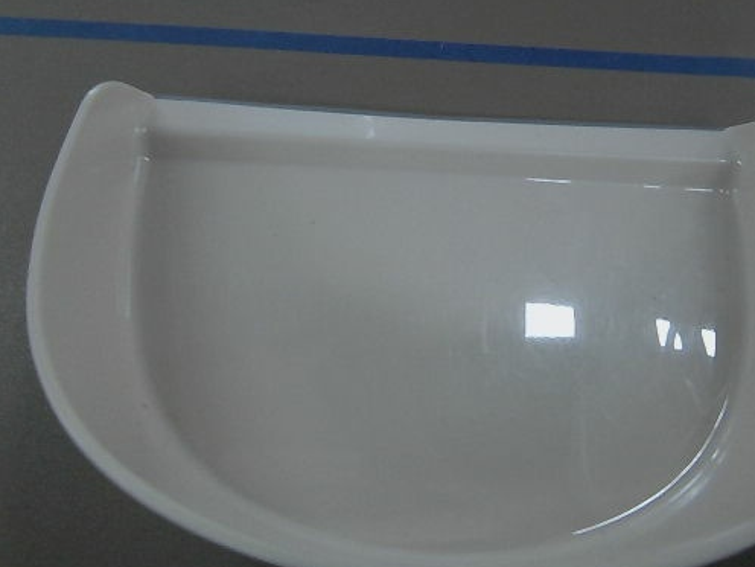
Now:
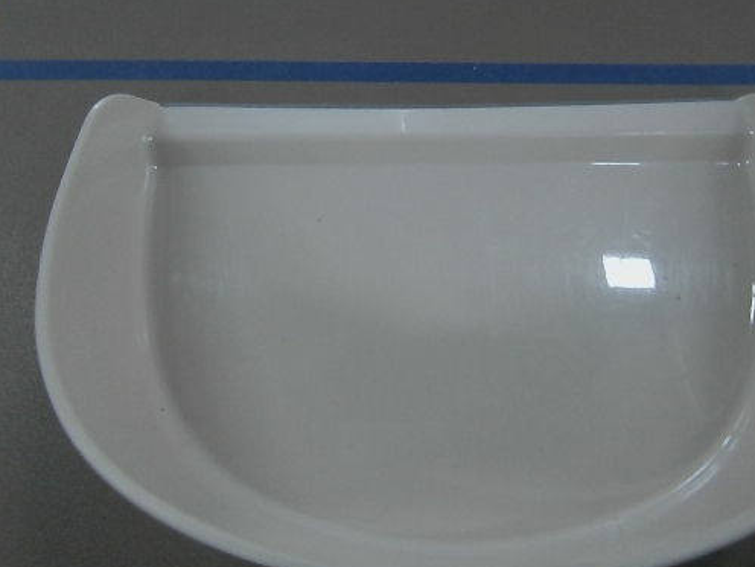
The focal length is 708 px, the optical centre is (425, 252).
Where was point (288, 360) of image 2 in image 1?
[251, 298]
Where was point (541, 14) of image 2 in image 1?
[511, 1]
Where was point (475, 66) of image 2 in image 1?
[446, 44]
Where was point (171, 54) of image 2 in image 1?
[163, 19]
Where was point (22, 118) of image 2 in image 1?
[20, 69]
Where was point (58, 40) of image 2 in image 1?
[58, 1]
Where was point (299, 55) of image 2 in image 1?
[282, 26]
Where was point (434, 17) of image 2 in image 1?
out of view
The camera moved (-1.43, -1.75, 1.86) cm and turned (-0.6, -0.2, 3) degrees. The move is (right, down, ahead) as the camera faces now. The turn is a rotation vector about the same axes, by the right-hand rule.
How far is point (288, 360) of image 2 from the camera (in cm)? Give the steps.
Same point in image 1: (251, 298)
Lens distortion: small
With the camera's turn undone = (251, 298) rotated by (0.6, 0.2, -3) degrees = (256, 299)
Disparity in y = 299 - 360 = -61 px
Pixels from centre = 299 - 252 = 47 px
Depth = (focal length * move down - pixels from centre * move ahead) / disparity = (708 * (-1.75) - 47 * 1.86) / (-61) = (-1239 - 87.42) / (-61) = -1326.42 / (-61) = 21.7 cm
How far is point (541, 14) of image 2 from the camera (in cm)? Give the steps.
Same point in image 1: (511, 1)
Lens distortion: small
With the camera's turn undone = (511, 1) rotated by (0.6, 0.2, -3) degrees = (500, -12)
Disparity in x = 500 - 541 = -41 px
Pixels from centre = 500 - 425 = 75 px
Depth = (focal length * move right - pixels from centre * move ahead) / disparity = (708 * (-1.43) - 75 * 1.86) / (-41) = (-1012.44 - 139.5) / (-41) = -1151.94 / (-41) = 28.1 cm
